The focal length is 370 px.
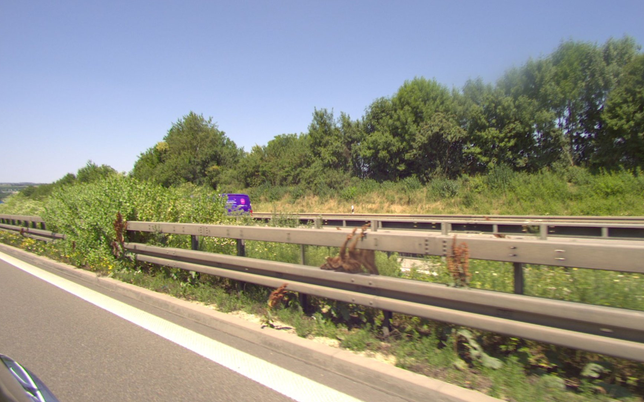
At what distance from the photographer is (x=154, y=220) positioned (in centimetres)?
812

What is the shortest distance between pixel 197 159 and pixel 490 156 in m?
51.2

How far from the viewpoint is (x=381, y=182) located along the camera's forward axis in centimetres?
3521

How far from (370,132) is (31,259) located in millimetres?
30574

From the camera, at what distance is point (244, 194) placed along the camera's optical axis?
13.6 meters

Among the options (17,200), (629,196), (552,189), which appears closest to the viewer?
(17,200)

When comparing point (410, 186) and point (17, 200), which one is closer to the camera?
point (17, 200)

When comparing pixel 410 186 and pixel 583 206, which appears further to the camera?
pixel 410 186

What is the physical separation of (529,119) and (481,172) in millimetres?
5516

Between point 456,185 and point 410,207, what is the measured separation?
3.82 metres

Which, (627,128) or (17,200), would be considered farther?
(627,128)

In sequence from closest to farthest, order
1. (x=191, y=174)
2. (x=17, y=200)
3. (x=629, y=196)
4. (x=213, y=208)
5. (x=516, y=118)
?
1. (x=213, y=208)
2. (x=17, y=200)
3. (x=629, y=196)
4. (x=516, y=118)
5. (x=191, y=174)

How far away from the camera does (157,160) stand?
215 feet

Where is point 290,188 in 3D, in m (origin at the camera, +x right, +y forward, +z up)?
(-3.59, 41.59, 1.41)

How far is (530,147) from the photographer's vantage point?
27.5 m

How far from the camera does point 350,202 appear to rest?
33999 mm

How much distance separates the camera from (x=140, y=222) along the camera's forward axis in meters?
7.60

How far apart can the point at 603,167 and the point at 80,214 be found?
2857 cm

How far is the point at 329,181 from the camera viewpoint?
36847mm

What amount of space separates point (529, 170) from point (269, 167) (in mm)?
28179

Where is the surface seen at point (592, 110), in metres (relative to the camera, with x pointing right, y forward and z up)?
(17.96, 24.34, 5.86)

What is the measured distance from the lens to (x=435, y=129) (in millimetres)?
29593

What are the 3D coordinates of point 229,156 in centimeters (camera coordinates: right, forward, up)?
(-1513, 6043, 703)
